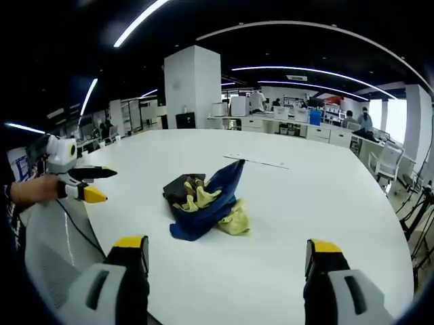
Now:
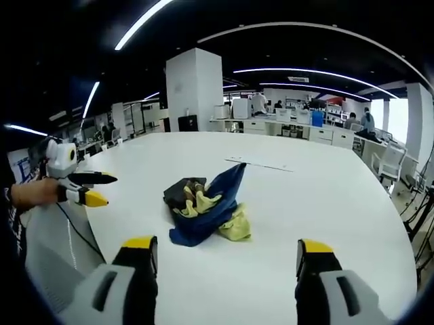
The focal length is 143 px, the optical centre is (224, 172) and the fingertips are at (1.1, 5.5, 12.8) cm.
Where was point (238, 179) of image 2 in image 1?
[237, 175]
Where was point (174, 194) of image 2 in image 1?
[174, 190]
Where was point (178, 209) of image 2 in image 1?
[178, 204]
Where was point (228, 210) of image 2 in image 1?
[228, 205]
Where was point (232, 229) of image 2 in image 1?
[232, 223]
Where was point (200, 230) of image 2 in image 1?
[200, 224]
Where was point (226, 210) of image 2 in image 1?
[226, 205]
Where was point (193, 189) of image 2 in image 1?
[193, 184]
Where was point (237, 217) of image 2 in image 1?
[236, 212]
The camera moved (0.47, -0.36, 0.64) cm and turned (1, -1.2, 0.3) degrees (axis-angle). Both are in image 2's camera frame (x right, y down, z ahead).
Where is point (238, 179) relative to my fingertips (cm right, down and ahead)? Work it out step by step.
In image 1: (237, 175)
Lens distortion: small
Corrected for the turn = (237, 175) rotated by (-1, 1.2, -0.3) degrees = (240, 177)
Disparity in x = 240 - 238 = 2 px, too small to triangulate
Depth ~ 27.3 cm
Right of the camera ~ 2.8 cm
Down from the camera ~ 1.2 cm
Offset = (right, down, depth) - fingertips = (2.8, 1.2, 27.3) - (1.1, 5.5, 12.8) = (1.7, -4.3, 14.5) cm
Between the fingers? no
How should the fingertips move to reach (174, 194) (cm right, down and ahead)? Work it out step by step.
In image 1: (174, 190)
Lens distortion: small
Corrected for the turn = (174, 190) rotated by (-1, 1.2, -0.3) degrees = (177, 193)
Disparity in x = 177 - 174 = 3 px, too small to triangulate
Depth ~ 34.7 cm
Right of the camera ~ -12.6 cm
Down from the camera ~ 5.5 cm
Offset = (right, down, depth) - fingertips = (-12.6, 5.5, 34.7) - (1.1, 5.5, 12.8) = (-13.7, 0.0, 21.9) cm
Between the fingers? no
